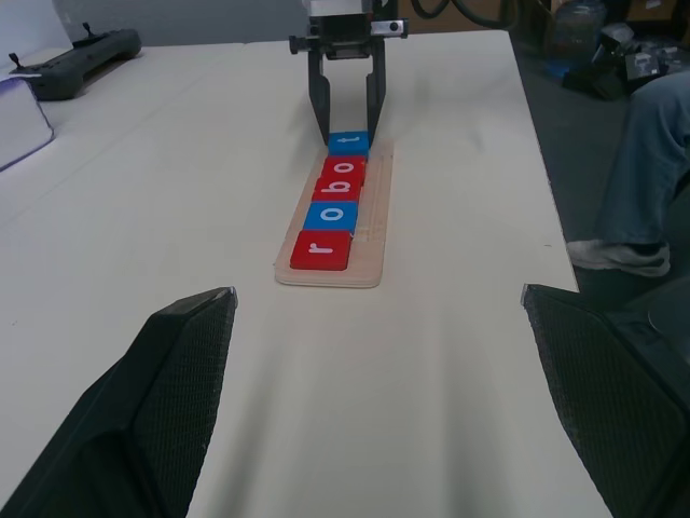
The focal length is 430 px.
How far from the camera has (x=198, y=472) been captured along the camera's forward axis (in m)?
0.078

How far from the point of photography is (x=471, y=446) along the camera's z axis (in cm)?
16.7

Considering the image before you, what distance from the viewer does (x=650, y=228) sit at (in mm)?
1021

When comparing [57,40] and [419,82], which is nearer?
[419,82]

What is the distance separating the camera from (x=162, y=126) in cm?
45.2

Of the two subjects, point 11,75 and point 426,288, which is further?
point 11,75

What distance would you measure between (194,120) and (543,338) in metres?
0.452

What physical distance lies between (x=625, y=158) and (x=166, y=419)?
1157 mm

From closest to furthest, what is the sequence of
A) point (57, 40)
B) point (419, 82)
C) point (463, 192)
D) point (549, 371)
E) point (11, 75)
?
point (549, 371), point (463, 192), point (419, 82), point (11, 75), point (57, 40)

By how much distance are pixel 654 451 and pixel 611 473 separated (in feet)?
0.040

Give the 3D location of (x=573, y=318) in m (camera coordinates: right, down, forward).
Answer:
(0.044, 0.011, 0.082)

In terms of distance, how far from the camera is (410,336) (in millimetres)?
210

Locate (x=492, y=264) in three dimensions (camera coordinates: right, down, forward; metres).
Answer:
(0.084, 0.001, 0.244)

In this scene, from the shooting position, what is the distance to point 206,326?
0.280ft

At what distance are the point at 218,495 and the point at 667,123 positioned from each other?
43.15 inches

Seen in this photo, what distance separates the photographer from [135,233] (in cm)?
30.2

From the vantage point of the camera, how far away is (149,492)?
62mm

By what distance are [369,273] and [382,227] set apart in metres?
0.045

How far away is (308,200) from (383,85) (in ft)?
0.438

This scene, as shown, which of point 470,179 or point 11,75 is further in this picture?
point 11,75

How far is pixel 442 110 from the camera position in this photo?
0.412m

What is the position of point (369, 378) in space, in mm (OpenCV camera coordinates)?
(11, 53, 194)

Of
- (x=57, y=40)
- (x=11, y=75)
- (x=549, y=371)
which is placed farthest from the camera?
(x=57, y=40)
